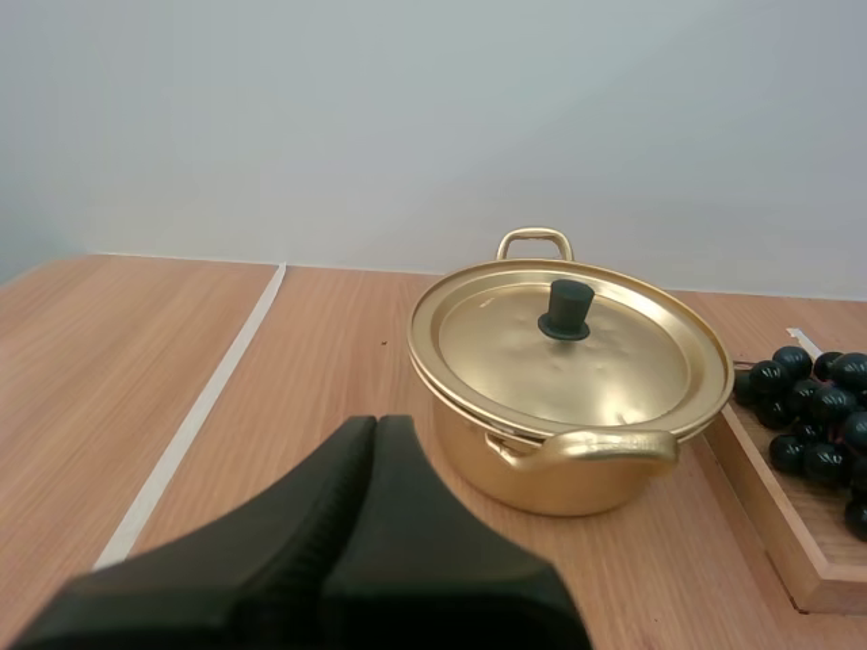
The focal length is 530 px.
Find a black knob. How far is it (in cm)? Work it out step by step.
Location: (568, 309)
Endpoints: (561, 338), (570, 279)
Size in pixels = √((570 - 561)² + (338 - 279)²) = 60 px
Actual size ≈ 3.2 cm
Depth = focal length · actual size / size in pixels = 530 · 3.2 / 60 = 28.3 cm
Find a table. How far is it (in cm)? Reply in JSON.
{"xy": [164, 352], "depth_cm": 37.6}
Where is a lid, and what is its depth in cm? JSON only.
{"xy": [569, 355], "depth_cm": 27.1}
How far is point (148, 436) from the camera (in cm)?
30.6
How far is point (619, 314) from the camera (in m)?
0.315
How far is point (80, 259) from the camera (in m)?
0.491
